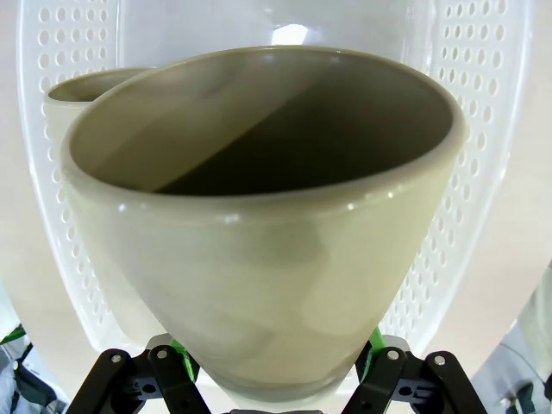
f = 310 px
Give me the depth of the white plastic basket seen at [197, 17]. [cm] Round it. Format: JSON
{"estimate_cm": 15}
